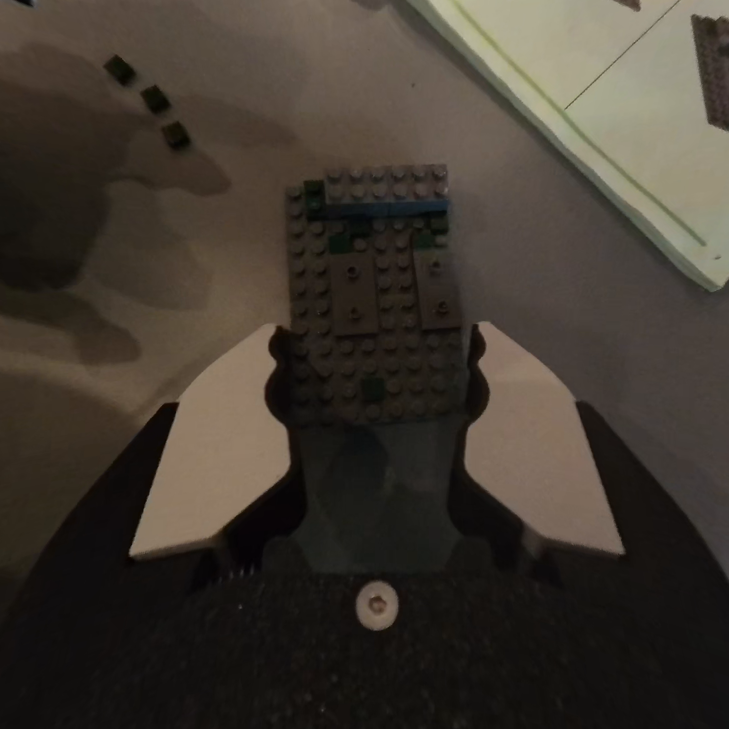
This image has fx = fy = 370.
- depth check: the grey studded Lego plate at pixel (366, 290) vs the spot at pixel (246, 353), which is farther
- The grey studded Lego plate at pixel (366, 290)
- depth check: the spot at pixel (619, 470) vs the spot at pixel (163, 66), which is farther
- The spot at pixel (163, 66)
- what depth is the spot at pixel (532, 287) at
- 15.0 cm
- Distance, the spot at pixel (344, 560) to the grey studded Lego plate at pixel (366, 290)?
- 10.4 cm
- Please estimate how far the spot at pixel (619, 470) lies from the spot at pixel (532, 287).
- 9.7 cm
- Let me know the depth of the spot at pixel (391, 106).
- 15.3 cm
